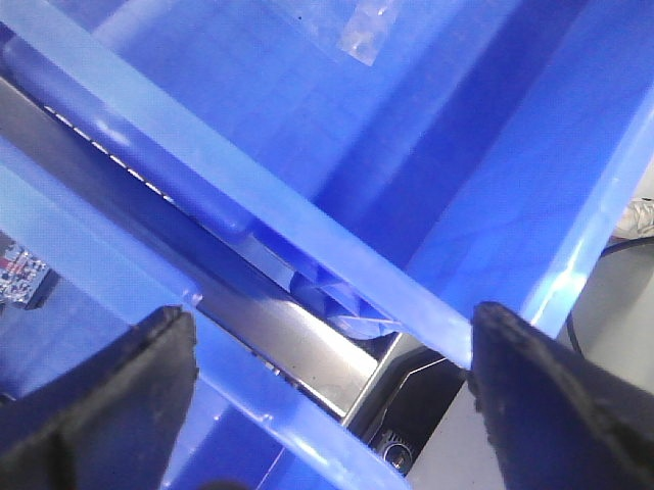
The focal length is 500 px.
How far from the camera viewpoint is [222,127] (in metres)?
0.335

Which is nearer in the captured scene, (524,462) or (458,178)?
(524,462)

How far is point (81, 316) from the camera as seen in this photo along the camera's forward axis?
292 mm

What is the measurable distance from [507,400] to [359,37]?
1.069ft

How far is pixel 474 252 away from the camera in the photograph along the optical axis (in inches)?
10.29

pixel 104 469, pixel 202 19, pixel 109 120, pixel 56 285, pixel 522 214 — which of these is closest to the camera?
pixel 104 469

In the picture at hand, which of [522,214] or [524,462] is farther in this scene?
[522,214]

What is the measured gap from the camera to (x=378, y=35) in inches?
14.84

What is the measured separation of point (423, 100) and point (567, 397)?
1.069ft

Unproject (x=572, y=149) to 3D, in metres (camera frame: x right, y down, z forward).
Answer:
(0.118, -0.035, 0.244)

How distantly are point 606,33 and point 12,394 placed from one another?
41.7 centimetres

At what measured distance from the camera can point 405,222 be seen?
35.6 cm

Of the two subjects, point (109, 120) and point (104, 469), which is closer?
point (104, 469)

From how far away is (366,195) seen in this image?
1.158 ft

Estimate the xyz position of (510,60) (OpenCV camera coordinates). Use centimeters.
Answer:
(14.5, -12.9, 40.1)

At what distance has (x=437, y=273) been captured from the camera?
28.9 cm

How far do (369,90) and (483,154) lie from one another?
9.9cm

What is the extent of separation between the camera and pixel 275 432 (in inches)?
6.21

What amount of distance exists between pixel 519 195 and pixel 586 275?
0.082 metres

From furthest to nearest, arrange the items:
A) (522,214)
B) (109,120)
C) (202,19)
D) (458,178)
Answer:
(458,178) > (202,19) > (522,214) > (109,120)

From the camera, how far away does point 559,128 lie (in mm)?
280

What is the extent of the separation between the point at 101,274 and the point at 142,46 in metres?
0.227

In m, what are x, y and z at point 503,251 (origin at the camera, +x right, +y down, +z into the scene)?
(0.081, 0.013, 0.232)
